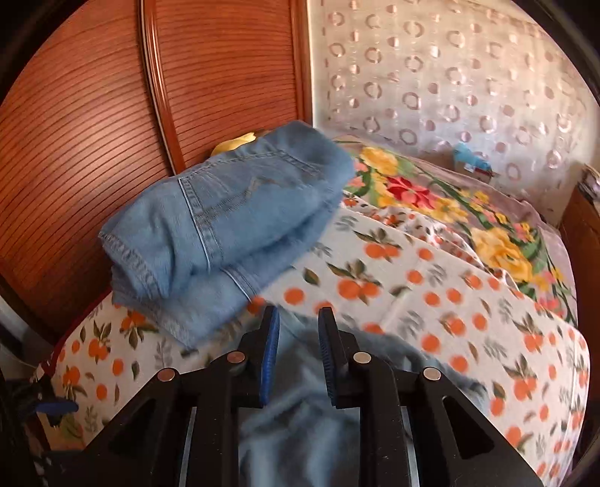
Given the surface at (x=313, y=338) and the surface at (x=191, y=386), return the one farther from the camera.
the surface at (x=313, y=338)

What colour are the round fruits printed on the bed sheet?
Orange

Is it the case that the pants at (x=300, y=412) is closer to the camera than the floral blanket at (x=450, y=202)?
yes

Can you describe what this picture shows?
A black two-fingered gripper reaches over a bed with a fruit-patterned sheet, where a folded blue garment and a crumpled grey-blue cloth lie, with a bright floral fabric and a patterned curtain behind.

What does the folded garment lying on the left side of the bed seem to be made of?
It seems to be made of denim.

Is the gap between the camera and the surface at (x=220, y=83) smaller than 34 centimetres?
no

